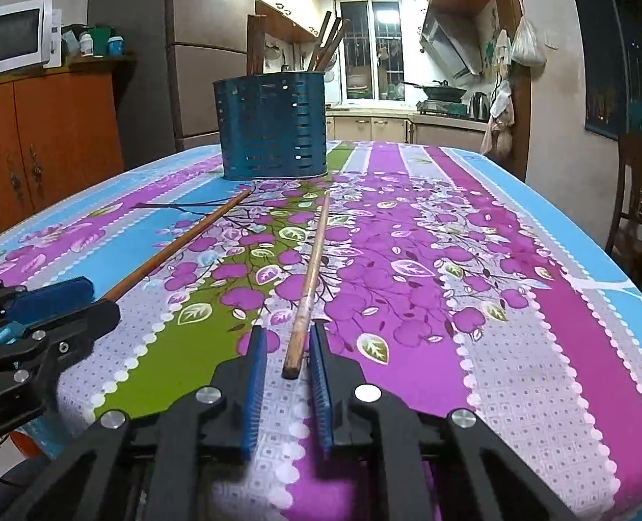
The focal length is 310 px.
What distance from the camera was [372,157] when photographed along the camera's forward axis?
0.534 metres

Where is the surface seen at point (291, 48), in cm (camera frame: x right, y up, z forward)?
(-28.0, 244.6, 299.5)

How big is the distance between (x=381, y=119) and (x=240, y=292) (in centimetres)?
318.1

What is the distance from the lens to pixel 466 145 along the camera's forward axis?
153.4 cm

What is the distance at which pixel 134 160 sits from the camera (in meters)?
1.034

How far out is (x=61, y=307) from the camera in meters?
0.135

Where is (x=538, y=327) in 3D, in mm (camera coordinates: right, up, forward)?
(117, -35, 134)

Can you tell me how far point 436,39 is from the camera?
2.040m

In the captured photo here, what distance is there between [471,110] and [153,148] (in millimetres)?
1862

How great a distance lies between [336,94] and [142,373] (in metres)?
3.775

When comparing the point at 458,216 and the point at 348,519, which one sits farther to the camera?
the point at 458,216

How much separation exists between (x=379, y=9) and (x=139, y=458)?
4109 mm

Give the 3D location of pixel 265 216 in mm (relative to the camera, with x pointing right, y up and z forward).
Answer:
(-49, 39, 275)

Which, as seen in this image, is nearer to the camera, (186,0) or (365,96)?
(186,0)

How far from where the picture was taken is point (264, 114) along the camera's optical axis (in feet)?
1.172

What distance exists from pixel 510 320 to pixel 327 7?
4.003 metres

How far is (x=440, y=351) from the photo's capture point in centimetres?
12.7

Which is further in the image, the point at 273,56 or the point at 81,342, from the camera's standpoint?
the point at 273,56

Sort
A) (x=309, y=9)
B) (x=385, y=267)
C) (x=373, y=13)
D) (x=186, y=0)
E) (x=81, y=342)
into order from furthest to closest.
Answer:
(x=373, y=13)
(x=309, y=9)
(x=186, y=0)
(x=385, y=267)
(x=81, y=342)

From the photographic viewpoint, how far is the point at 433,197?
1.070 feet

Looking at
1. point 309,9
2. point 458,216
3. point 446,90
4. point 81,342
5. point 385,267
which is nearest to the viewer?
point 81,342

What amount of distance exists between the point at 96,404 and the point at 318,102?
381 millimetres

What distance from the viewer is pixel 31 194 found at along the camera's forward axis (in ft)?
1.991
